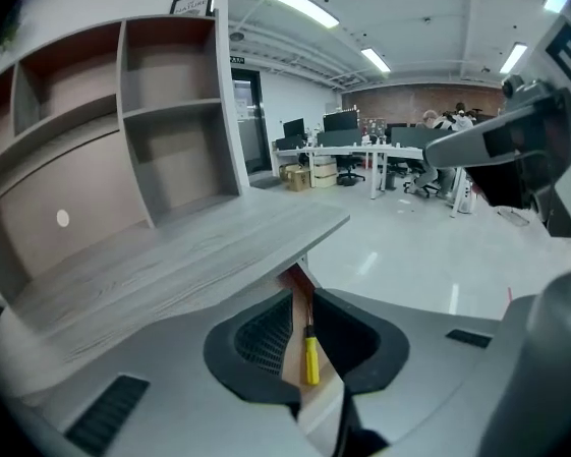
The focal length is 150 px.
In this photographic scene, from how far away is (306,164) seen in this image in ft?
10.347

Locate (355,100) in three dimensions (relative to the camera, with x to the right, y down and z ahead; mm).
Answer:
(2163, -4037, 3577)

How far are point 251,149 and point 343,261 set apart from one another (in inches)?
125.32

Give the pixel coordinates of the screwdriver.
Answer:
[309, 355]

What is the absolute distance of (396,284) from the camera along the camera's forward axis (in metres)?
0.868

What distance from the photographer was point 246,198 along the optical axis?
0.416 meters

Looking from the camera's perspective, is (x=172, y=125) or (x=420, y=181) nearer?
(x=172, y=125)

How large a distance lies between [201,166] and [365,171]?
4.312 metres

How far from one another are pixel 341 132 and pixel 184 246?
249.2 cm

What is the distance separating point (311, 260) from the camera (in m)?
1.248

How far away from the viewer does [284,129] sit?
9.719ft

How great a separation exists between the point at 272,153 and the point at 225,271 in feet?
12.435

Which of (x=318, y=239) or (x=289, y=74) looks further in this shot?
(x=289, y=74)

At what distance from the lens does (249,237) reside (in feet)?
0.778

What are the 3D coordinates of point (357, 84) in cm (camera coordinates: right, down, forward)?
(214.7, -438.5, 322.3)

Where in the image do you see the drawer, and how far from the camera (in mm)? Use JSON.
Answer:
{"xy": [298, 285], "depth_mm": 285}

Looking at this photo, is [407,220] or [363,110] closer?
[407,220]

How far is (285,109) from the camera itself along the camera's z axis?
321.1 centimetres

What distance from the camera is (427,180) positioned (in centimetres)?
169.4
